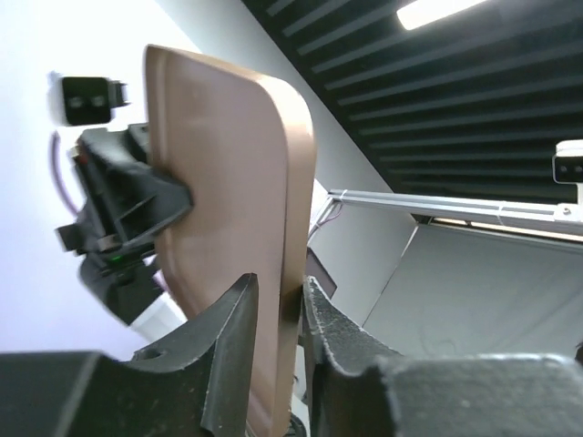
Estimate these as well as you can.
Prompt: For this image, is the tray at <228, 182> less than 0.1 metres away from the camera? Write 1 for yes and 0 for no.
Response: 0

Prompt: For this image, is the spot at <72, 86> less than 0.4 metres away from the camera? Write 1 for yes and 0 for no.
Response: 1

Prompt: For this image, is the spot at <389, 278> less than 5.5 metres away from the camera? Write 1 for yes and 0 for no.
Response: 1

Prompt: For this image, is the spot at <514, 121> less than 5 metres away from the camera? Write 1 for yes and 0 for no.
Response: 1

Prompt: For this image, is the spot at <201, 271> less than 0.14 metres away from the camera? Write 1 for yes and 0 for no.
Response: 0

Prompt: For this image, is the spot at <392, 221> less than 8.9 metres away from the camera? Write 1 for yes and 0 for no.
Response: 1

